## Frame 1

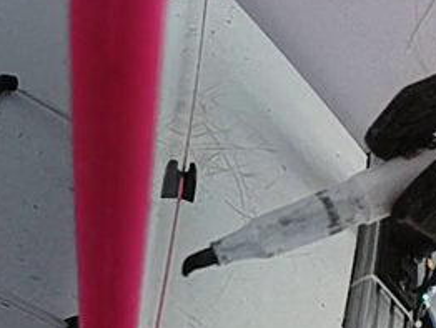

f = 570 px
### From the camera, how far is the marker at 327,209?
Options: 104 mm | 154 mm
104 mm

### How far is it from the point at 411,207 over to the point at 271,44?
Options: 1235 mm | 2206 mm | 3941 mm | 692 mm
692 mm

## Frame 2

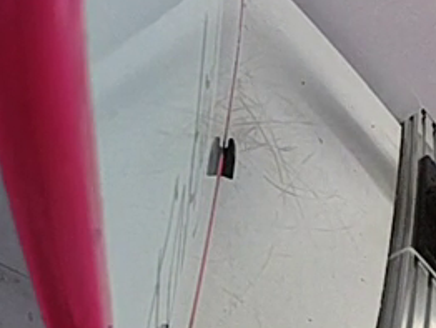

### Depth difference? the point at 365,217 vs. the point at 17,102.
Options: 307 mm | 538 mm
538 mm

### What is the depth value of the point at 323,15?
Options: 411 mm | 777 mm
777 mm

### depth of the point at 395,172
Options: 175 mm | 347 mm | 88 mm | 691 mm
691 mm

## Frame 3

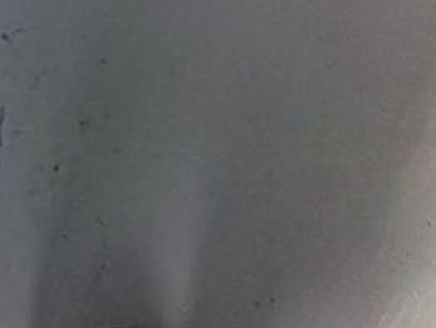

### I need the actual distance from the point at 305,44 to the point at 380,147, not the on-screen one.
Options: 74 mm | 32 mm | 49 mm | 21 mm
21 mm

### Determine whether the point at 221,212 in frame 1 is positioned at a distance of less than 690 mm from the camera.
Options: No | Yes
Yes

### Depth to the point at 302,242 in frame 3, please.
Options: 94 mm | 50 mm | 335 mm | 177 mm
94 mm

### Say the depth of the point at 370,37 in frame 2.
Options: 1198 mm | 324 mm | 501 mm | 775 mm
775 mm

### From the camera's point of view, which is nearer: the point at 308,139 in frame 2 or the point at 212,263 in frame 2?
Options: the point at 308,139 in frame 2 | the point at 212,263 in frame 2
the point at 212,263 in frame 2

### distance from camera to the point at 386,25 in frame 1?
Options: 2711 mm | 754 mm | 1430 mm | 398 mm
754 mm

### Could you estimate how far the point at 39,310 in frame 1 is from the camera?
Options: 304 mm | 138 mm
304 mm

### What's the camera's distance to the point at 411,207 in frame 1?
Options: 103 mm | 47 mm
103 mm

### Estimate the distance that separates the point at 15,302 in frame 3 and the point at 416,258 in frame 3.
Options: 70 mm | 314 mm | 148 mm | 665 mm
70 mm

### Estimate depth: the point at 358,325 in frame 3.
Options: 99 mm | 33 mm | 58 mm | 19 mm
99 mm

